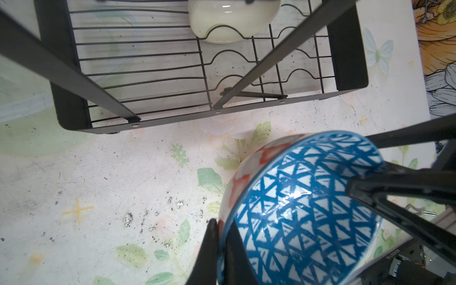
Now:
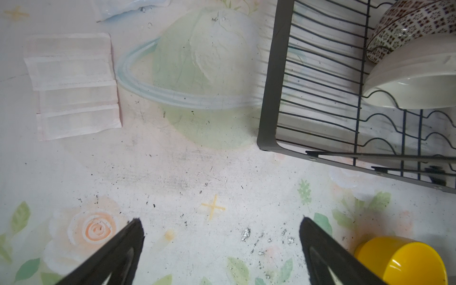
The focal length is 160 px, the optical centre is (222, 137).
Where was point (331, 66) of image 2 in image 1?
[167, 17]
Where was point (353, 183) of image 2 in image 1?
[230, 127]
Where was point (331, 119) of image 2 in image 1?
[183, 74]
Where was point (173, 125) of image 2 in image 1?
out of view
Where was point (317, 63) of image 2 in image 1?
[148, 18]
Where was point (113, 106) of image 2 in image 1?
out of view
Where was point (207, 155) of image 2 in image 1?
[49, 163]
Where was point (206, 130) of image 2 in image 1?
[34, 138]
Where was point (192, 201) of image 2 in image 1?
[50, 215]
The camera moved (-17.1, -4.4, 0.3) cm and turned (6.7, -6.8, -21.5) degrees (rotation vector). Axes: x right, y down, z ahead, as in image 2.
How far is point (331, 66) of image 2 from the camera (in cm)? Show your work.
In image 1: (167, 17)
Lens distortion: small, but non-square pixels can throw off triangulation
Depth by eye ≈ 26.1 cm
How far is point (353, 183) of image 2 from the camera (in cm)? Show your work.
In image 1: (230, 127)
Lens distortion: small
Corrected for the turn = (230, 127) rotated by (-6.7, 6.8, 21.5) degrees = (248, 153)
Parallax in x = 248 - 353 = -105 px
Pixels from centre = 248 - 222 = 26 px
Depth = (focal length × move right - pixels from centre × move ahead) / parallax = (160 × (-17.1) - 26 × 0.3) / (-105) = (-2736 - 7.8) / (-105) = -2743.8 / (-105) = 26.1 cm
